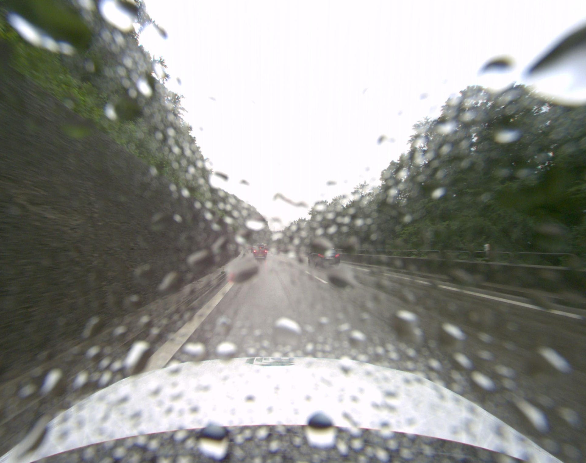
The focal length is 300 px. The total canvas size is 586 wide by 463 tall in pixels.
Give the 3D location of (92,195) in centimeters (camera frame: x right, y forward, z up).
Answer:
(-412, 574, 73)

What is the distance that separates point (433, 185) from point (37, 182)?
33.5m

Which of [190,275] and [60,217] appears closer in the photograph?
[60,217]

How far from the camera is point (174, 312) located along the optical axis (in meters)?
6.44

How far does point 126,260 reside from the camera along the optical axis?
6.45 metres

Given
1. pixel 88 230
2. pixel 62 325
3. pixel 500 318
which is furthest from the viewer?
pixel 500 318

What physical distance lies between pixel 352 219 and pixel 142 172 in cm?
5026

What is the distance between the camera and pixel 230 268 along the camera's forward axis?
1951 cm

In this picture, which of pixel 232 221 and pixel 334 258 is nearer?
pixel 334 258

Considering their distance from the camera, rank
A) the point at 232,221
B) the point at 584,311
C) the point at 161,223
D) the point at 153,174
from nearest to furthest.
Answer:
the point at 584,311
the point at 161,223
the point at 153,174
the point at 232,221

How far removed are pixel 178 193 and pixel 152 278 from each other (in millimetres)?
6745

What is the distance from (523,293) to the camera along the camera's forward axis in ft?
29.8

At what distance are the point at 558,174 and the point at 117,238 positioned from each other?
25.8 m

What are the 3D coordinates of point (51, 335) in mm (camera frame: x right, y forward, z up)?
(-3344, 3746, -1422)

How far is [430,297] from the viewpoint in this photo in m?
8.85

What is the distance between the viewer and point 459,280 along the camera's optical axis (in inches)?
469

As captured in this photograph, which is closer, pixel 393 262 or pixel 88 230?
pixel 88 230

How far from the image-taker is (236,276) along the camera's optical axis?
14.9m

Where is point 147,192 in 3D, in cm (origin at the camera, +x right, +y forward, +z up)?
(-471, 923, 124)

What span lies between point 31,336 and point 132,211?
15.4 ft

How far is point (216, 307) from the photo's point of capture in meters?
7.21

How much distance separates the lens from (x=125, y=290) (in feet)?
19.4

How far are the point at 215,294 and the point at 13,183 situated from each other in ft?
21.1
